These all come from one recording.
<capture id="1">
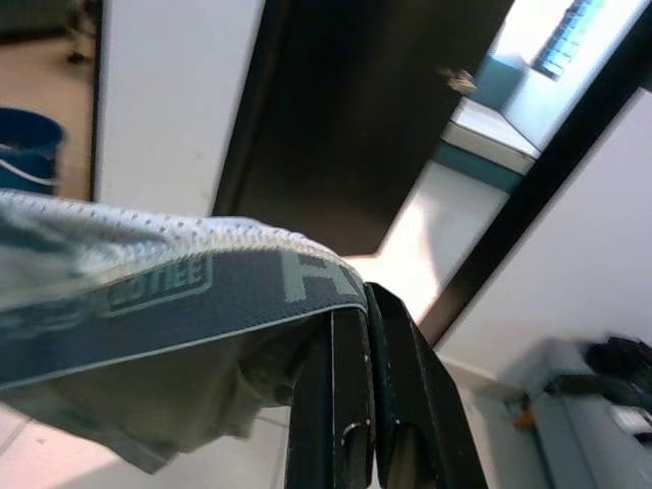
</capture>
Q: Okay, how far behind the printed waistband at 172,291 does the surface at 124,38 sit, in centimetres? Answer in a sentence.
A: The surface at 124,38 is farther from the camera than the printed waistband at 172,291 by 85.7 cm.
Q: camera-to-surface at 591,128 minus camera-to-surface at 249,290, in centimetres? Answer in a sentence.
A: In this image, the surface at 591,128 is behind the surface at 249,290 by roughly 85.4 cm.
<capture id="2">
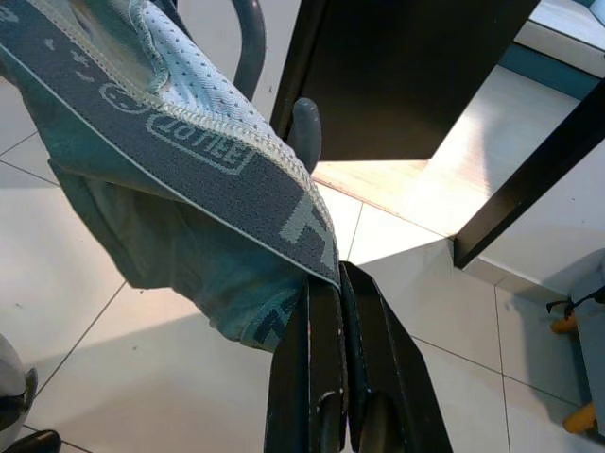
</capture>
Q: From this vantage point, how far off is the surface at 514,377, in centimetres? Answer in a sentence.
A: The camera is separated from the surface at 514,377 by 104.1 cm.
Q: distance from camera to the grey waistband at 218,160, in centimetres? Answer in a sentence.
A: From where the picture was taken, the grey waistband at 218,160 is about 11.0 cm away.
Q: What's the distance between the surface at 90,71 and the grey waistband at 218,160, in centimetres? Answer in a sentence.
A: As the crow flies, the surface at 90,71 to the grey waistband at 218,160 is 6.1 cm.
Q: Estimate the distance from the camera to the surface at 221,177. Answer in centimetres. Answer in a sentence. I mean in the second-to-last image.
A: The surface at 221,177 lies at roughly 114.4 cm from the camera.
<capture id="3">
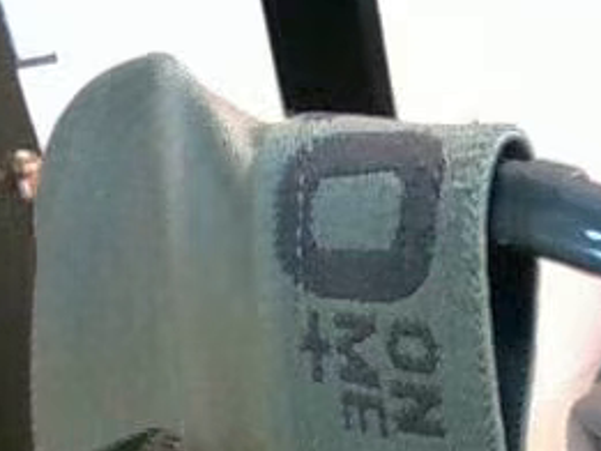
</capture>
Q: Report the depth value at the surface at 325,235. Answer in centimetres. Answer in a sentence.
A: Along the camera's viewing axis, the surface at 325,235 is 11.0 cm out.
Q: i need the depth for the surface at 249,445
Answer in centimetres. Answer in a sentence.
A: The distance from the camera to the surface at 249,445 is 11.1 cm.
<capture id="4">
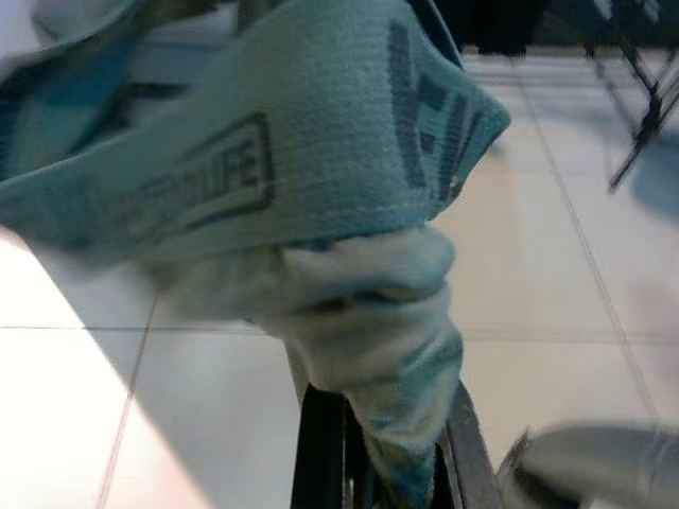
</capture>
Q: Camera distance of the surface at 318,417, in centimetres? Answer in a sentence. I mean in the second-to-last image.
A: The distance between the camera and the surface at 318,417 comes out to 10.5 cm.
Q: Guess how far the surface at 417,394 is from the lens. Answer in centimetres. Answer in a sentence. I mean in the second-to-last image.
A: Relative to the camera, the surface at 417,394 sits at a depth of 9.4 cm.
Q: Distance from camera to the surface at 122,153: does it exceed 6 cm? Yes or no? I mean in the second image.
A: Yes
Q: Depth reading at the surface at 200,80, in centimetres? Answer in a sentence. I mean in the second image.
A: From where the picture was taken, the surface at 200,80 is about 13.1 cm away.
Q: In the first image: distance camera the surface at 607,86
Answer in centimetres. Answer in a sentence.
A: The distance between the lens and the surface at 607,86 is 92.9 cm.
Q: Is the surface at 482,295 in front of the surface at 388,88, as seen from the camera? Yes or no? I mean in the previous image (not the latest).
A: Yes
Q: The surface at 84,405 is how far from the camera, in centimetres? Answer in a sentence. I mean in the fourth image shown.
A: The depth of the surface at 84,405 is 86.9 cm.
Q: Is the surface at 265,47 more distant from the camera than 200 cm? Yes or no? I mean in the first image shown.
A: No
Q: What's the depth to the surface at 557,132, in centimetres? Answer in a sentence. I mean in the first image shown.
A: The surface at 557,132 has a depth from the camera of 101.6 cm.
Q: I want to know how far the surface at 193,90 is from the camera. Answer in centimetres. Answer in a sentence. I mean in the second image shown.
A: The depth at the surface at 193,90 is 12.9 cm.
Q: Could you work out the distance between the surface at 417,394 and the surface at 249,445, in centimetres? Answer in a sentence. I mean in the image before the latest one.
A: Measured point to point, the surface at 417,394 and the surface at 249,445 are 2.7 cm apart.
